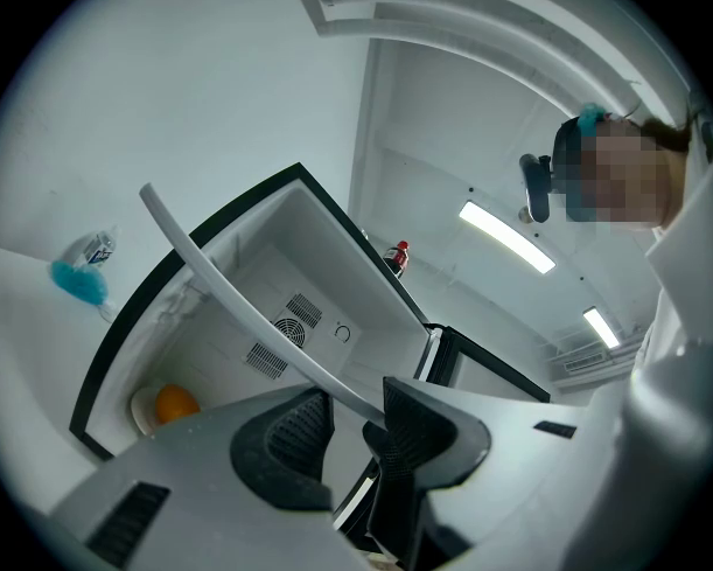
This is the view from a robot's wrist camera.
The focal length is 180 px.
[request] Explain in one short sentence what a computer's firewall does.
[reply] A firewall monitors network traffic and blocks connections that its rules don't allow.
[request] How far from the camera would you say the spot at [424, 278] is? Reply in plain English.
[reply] About 2.84 m.
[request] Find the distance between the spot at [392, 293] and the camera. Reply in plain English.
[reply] 0.29 m or so.
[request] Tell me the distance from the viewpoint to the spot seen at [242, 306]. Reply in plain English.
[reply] Approximately 0.07 m.
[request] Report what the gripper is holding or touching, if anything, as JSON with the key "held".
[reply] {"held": "a thin, white, curved strip or panel"}
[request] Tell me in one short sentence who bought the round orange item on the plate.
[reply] I can't tell from the photo who bought it.
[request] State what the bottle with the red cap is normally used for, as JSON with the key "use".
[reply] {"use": "holding a drink"}
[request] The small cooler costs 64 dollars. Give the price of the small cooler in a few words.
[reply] 64 dollars
